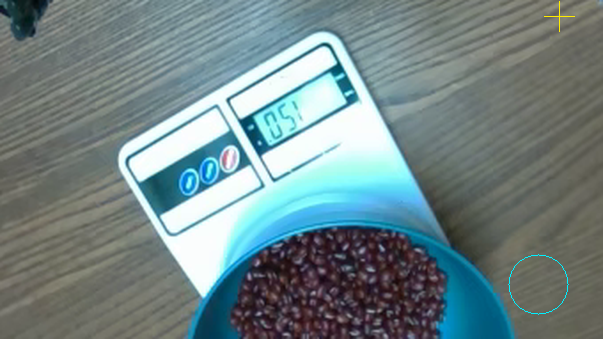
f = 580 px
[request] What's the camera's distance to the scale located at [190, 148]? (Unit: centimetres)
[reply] Approximately 34.6 cm.
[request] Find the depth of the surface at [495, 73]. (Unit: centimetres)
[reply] The surface at [495, 73] sits about 34.4 cm away.
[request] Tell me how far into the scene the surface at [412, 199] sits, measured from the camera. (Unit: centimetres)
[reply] 34.3 cm from the camera.
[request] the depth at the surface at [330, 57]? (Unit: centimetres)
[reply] It's roughly 33.0 cm from the lens.
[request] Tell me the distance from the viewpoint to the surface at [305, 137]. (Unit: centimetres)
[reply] Around 33.9 cm.
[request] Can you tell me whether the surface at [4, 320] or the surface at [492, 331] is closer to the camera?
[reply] The surface at [492, 331] is the nearer one.
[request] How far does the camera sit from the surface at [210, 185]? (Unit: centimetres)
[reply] Maybe 34.8 cm.
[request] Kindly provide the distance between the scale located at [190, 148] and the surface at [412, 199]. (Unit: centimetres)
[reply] Roughly 13.6 cm in a straight line.
